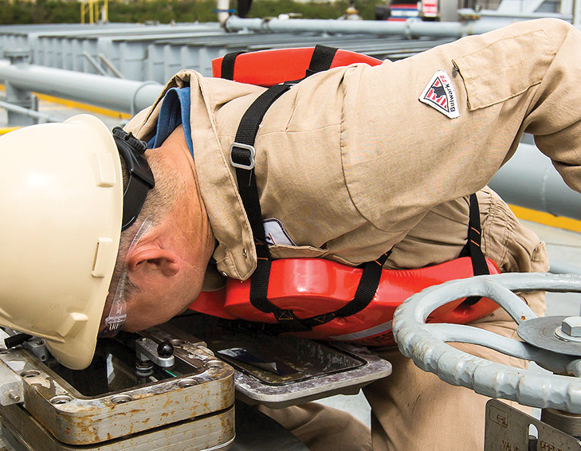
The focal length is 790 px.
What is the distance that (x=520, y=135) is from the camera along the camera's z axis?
163 centimetres

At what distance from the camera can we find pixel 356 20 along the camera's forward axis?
36.5 feet

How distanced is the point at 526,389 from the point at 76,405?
68 centimetres

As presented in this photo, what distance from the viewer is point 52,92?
16.9ft

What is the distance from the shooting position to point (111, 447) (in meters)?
1.24

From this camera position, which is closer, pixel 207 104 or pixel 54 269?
pixel 54 269

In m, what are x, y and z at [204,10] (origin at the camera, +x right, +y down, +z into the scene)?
(-2.77, -6.81, 25.34)

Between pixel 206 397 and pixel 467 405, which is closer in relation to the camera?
pixel 206 397

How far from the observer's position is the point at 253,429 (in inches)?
66.4

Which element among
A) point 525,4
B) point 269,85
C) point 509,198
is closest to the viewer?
point 269,85

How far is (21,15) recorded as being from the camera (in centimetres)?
2845

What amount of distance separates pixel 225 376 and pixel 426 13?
1516 cm

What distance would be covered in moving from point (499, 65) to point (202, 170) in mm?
586

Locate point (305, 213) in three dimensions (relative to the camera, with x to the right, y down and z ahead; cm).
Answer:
(3, -2, 157)

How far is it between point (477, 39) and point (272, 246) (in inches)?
22.0

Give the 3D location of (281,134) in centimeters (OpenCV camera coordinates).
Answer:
(-2, -18, 155)

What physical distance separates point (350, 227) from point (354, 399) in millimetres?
1447

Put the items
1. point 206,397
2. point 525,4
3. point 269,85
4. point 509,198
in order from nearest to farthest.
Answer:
point 206,397
point 269,85
point 509,198
point 525,4

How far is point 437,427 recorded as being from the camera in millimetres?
1669

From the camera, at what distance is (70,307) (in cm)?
140

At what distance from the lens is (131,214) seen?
147cm

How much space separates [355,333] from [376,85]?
1.79ft

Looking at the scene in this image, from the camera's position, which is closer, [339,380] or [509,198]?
[339,380]
